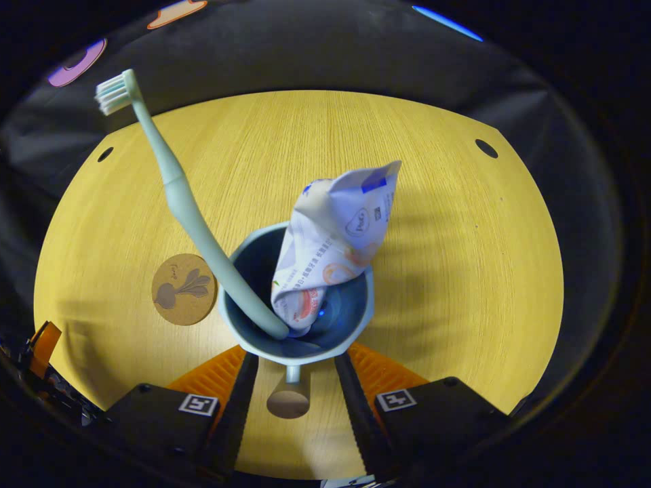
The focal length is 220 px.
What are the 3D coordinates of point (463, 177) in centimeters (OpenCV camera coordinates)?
(19.9, -10.5, 24.9)

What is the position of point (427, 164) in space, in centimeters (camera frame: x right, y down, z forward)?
(14.1, -12.0, 25.1)

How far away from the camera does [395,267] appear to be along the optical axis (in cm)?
19.5

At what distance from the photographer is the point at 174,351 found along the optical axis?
152 mm

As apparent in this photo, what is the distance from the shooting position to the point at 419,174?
0.242 meters

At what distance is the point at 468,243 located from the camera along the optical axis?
21.0cm

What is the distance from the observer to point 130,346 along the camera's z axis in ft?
0.470

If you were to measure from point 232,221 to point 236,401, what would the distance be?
7.41 inches

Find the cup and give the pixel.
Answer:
(341,314)

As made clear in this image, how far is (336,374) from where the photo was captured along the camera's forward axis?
15.6 cm

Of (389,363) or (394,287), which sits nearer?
(389,363)

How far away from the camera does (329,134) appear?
263mm

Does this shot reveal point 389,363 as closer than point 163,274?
Yes

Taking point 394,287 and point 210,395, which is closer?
point 210,395

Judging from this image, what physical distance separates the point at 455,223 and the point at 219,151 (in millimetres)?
317

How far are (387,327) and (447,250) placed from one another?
110 millimetres

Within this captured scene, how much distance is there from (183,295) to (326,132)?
289 millimetres

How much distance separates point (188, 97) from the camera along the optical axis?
0.288m
